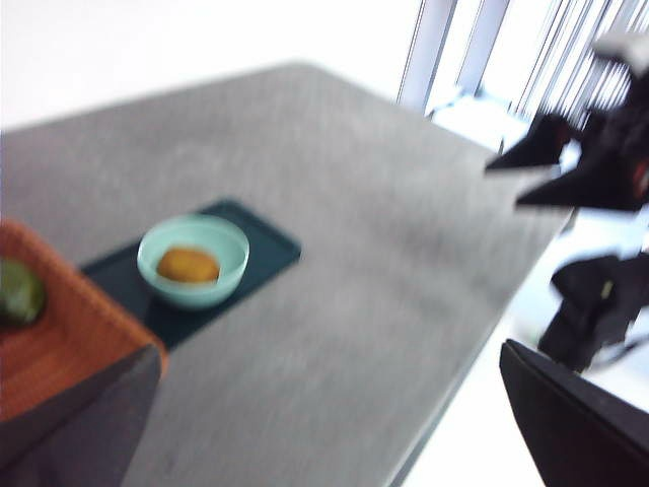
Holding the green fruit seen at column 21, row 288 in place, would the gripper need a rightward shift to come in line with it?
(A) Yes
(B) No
(B) No
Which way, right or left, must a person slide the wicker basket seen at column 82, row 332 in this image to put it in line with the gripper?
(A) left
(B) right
(B) right
